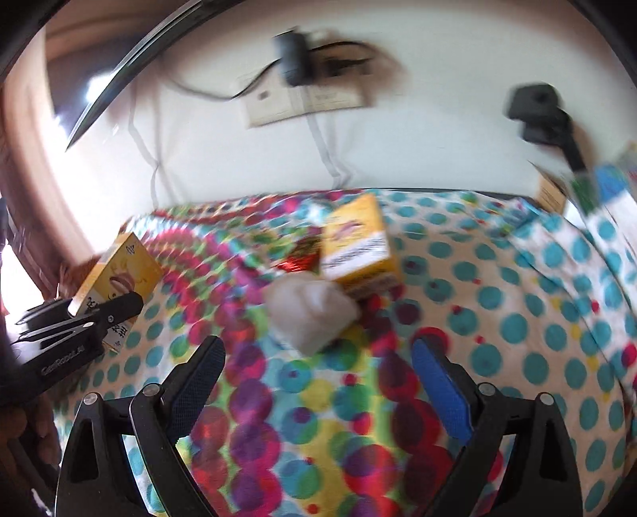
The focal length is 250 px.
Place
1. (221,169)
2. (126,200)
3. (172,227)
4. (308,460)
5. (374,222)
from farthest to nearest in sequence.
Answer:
(126,200) > (221,169) > (172,227) > (374,222) > (308,460)

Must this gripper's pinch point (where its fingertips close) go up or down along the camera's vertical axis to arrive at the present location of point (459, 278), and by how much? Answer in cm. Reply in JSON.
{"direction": "up", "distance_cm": 3.0}

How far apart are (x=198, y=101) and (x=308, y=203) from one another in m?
0.26

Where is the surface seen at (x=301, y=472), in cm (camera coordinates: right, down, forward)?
(-0.9, 11.1, 10.1)

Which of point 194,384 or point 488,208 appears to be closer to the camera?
point 194,384

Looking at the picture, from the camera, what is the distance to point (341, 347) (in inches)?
6.26

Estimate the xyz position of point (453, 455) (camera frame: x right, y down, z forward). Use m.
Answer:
(0.072, 0.099, 0.087)

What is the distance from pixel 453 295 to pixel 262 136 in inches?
12.79

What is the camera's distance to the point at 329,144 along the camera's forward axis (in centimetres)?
30.5

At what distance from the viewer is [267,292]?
0.15 metres

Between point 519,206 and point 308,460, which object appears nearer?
point 308,460

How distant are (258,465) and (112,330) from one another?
0.445ft

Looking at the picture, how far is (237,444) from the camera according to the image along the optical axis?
4.64 inches

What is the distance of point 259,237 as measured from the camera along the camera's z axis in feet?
0.92

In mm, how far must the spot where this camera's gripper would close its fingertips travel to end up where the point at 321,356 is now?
34

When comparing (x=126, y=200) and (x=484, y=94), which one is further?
(x=126, y=200)

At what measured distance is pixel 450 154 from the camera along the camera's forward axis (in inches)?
10.27

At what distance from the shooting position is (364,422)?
0.382ft

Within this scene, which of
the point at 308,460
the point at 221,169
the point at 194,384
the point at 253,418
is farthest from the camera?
the point at 221,169

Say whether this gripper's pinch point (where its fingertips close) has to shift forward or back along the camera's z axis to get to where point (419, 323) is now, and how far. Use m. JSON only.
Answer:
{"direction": "forward", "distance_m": 0.028}

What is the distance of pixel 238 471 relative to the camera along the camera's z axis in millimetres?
103

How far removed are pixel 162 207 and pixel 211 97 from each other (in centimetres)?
30.8

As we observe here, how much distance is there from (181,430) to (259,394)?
86 millimetres

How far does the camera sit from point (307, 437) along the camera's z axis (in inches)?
4.60

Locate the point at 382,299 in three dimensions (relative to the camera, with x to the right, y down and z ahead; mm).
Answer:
(45, 21, 167)

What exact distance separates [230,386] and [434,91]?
0.36 metres

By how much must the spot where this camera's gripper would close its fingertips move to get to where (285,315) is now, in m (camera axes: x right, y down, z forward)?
(-0.019, -0.011, 0.005)
